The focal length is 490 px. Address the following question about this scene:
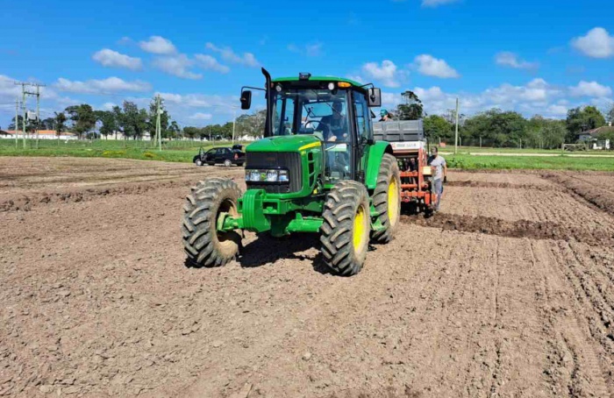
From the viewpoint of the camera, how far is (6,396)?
3.50 metres

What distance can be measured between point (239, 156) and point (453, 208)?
2201cm

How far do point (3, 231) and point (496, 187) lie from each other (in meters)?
16.6

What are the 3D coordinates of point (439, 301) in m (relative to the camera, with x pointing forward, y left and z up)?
(5.51, -1.47, -1.14)

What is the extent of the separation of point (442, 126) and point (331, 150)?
73.7 m

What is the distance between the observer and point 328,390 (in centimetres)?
363

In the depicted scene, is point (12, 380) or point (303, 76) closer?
point (12, 380)

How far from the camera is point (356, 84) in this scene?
7398 mm

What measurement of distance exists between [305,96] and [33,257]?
475cm

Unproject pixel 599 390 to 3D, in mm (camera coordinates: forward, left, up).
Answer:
(3623, -2142, -1403)

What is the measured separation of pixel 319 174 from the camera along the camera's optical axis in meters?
6.99

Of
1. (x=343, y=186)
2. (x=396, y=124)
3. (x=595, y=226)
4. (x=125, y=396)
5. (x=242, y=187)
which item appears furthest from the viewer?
(x=242, y=187)

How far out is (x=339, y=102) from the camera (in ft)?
24.0

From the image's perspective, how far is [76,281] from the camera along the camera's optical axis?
6.12 m

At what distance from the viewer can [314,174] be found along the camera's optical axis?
265 inches

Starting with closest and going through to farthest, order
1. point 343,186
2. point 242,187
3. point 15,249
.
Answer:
1. point 343,186
2. point 15,249
3. point 242,187

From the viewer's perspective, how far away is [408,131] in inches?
489

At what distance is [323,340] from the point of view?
4461 millimetres

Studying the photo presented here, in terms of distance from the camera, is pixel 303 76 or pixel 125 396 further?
pixel 303 76

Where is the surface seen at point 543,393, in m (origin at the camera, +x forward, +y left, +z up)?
(3.59, -1.72, -1.41)

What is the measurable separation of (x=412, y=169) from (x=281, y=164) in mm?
5611

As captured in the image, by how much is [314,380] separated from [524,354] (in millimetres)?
1839

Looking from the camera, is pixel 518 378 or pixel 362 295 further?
pixel 362 295
